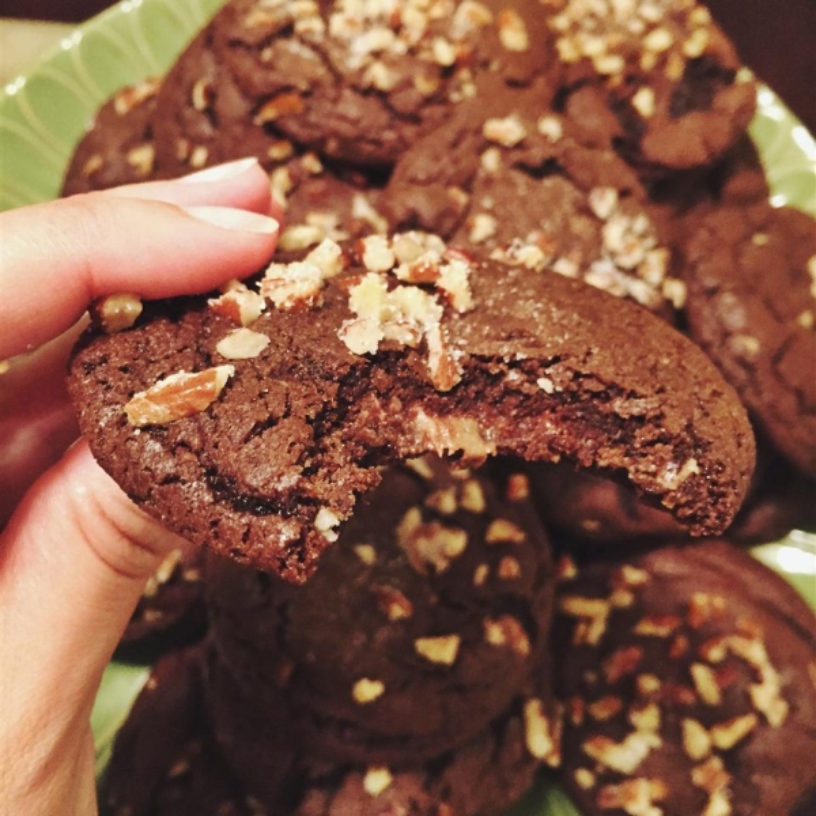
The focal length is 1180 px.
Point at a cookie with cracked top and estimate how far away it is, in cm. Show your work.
Pixel: (396, 392)
Endpoints: (75, 403), (728, 386)
Size in pixels = sqrt((728 - 75)^2 + (403 - 386)^2) = 653 px
True size ≈ 7.2 cm
Distance = focal length * true size / size in pixels = 1180 * 7.2 / 653 = 13.0 cm
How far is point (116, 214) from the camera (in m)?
0.139
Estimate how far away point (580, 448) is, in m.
0.132
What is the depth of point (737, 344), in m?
0.186
